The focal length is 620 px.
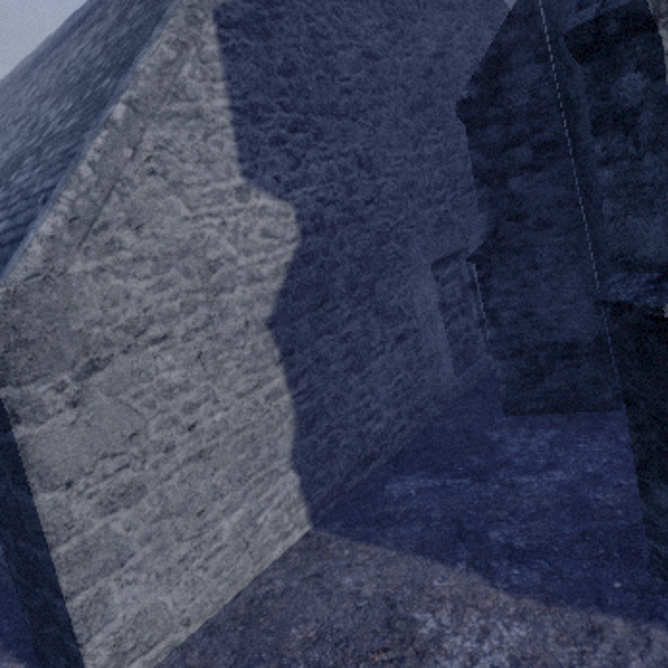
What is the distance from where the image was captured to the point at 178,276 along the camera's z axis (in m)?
5.54

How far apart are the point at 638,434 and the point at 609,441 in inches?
107

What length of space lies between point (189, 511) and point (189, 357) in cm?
136

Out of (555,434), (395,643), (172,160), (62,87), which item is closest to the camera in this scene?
(395,643)

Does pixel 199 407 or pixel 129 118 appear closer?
pixel 129 118

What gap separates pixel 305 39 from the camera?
7.12 m

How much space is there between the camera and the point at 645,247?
14.1ft

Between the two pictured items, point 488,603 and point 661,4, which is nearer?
point 661,4

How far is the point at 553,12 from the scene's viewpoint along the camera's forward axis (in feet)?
22.4

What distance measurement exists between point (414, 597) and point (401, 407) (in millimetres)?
3127

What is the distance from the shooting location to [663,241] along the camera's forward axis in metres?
4.16

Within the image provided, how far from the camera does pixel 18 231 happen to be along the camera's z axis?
609cm

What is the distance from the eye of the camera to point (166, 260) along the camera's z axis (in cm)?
544

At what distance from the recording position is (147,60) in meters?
5.43

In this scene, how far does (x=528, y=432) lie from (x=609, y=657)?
3612mm

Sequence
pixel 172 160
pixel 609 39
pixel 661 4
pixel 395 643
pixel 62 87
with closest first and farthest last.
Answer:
1. pixel 661 4
2. pixel 609 39
3. pixel 395 643
4. pixel 172 160
5. pixel 62 87

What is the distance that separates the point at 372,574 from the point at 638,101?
4.41 meters

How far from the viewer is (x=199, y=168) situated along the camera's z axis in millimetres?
5767

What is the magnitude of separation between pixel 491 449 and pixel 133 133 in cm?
541

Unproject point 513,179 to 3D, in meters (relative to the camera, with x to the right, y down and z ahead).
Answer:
(2.15, -1.91, 7.56)

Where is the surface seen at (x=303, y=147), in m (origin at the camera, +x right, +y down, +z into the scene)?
(-0.38, -2.21, 7.00)

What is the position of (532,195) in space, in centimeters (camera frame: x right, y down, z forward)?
(236, -171, 754)
